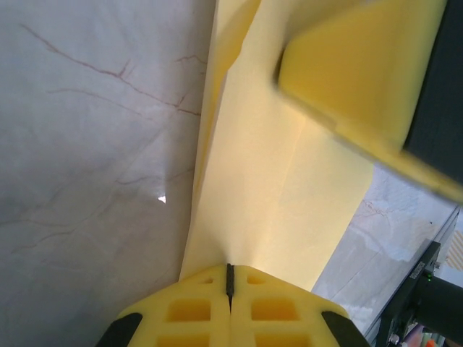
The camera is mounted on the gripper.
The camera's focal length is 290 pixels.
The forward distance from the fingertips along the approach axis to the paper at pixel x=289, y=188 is 2.5 cm.
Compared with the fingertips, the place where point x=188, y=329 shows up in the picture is lower.
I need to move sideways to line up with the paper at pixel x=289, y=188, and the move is 2.3 cm to the right.
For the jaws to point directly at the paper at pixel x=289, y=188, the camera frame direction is up.
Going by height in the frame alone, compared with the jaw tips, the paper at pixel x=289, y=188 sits higher.
